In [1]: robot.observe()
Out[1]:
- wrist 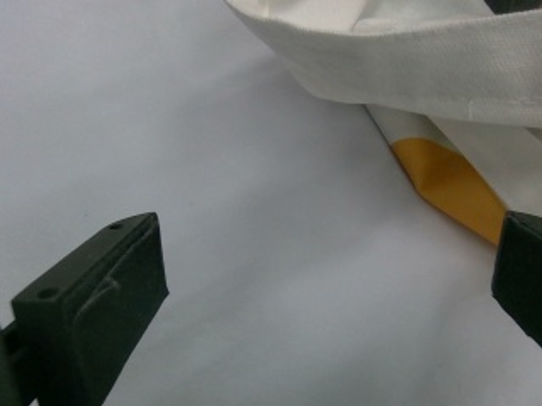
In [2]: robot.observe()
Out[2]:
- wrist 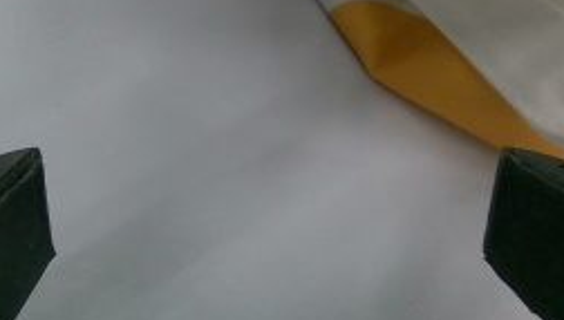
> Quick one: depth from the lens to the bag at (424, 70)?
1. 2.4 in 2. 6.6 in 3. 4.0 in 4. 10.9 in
2
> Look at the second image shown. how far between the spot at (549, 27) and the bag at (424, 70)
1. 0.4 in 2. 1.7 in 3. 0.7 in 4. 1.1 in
2
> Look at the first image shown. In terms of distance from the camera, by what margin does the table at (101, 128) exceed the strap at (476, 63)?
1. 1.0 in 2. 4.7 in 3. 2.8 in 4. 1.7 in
3
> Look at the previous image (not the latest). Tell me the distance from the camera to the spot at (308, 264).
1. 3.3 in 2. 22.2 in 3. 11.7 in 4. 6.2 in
4
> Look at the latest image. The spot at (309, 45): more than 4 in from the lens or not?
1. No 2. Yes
2
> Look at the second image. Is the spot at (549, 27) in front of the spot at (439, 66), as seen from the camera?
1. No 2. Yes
2
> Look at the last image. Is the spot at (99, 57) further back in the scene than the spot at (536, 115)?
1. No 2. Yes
2
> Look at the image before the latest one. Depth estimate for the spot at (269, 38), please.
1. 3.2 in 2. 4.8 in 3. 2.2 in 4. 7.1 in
2
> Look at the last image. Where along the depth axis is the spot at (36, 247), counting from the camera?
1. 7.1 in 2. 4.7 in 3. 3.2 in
3
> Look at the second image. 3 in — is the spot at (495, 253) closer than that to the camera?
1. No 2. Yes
1
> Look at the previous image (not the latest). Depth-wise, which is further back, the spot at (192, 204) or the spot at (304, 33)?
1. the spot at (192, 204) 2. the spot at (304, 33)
1
